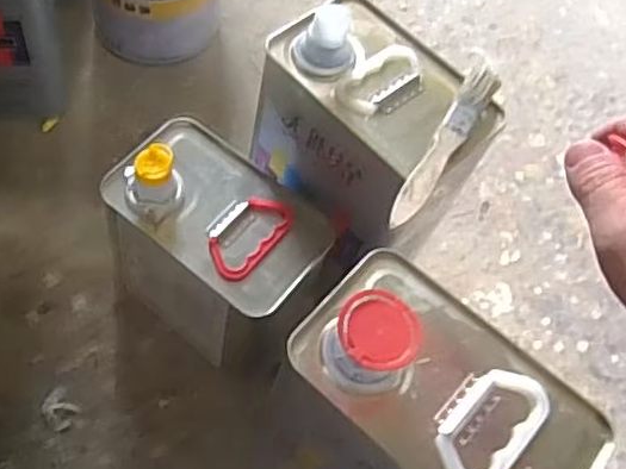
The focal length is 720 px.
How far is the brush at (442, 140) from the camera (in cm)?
49.8
